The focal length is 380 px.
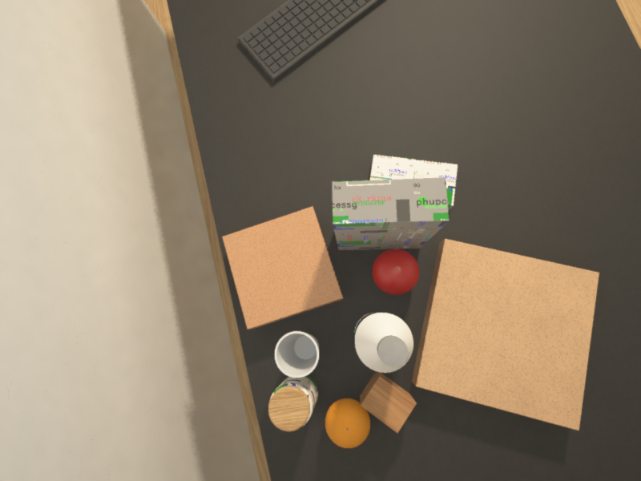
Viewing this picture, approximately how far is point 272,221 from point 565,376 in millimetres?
539

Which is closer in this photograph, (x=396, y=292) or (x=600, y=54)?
(x=396, y=292)

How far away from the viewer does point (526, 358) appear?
23.89 inches

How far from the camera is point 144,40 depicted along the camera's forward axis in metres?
1.368

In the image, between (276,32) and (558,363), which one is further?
(276,32)

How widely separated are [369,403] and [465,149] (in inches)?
19.47

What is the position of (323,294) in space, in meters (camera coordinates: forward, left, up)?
(0.645, -0.005, -0.092)

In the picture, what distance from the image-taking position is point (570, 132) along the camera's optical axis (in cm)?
71.6

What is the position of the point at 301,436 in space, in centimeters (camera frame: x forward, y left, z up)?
(65.8, 3.3, -34.1)

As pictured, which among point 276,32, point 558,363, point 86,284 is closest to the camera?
point 558,363

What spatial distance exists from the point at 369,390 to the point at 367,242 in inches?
9.37

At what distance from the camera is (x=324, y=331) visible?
2.255 feet

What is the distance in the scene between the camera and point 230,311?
4.597ft

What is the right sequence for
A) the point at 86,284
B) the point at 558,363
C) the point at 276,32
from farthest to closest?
the point at 276,32 → the point at 86,284 → the point at 558,363

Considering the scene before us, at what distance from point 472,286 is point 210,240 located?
1070 mm

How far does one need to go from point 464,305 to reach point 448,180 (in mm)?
228

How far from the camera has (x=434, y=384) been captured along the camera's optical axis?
611mm

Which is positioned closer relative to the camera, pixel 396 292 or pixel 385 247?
pixel 396 292

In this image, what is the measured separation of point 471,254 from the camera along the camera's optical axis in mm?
644

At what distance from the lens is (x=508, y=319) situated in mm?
620

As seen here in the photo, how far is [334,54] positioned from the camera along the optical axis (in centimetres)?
78.9

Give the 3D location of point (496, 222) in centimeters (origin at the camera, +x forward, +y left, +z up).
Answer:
(69.7, -32.4, 3.3)

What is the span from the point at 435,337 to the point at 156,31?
5.266 feet
